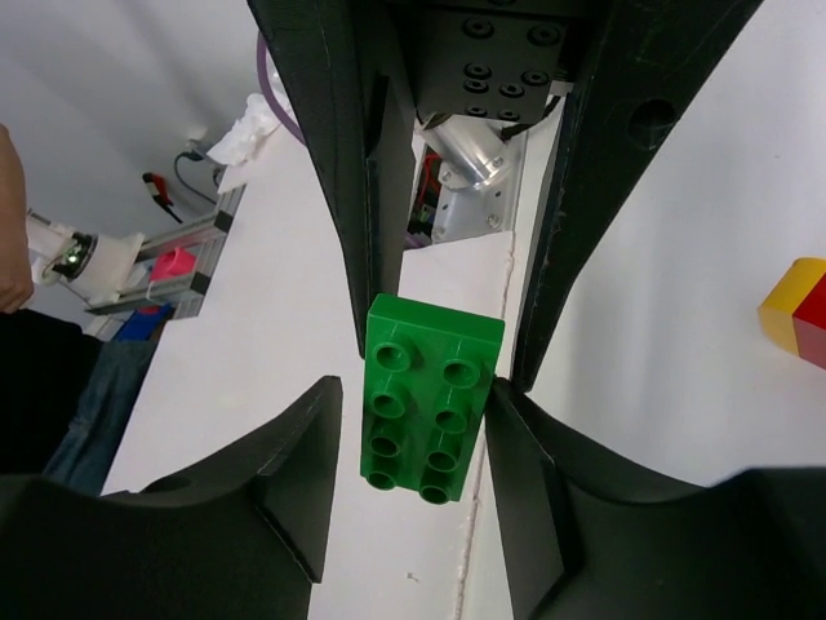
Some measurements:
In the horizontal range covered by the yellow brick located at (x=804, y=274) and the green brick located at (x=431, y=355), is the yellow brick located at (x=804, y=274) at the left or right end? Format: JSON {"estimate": "right"}
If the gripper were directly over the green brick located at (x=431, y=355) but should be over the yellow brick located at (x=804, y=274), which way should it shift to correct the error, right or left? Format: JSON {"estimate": "right"}
